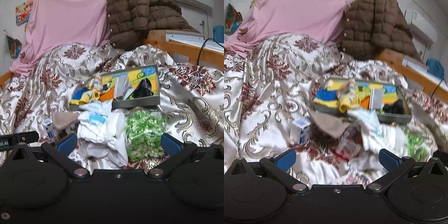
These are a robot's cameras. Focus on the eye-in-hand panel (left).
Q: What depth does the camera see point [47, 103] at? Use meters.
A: about 0.628 m
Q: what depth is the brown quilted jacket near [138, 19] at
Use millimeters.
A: about 718 mm
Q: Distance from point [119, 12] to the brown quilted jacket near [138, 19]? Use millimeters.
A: about 197 mm
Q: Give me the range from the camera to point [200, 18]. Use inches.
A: about 48.7 in
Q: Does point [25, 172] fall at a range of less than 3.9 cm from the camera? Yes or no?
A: no
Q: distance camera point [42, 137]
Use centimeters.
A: about 41.0 cm
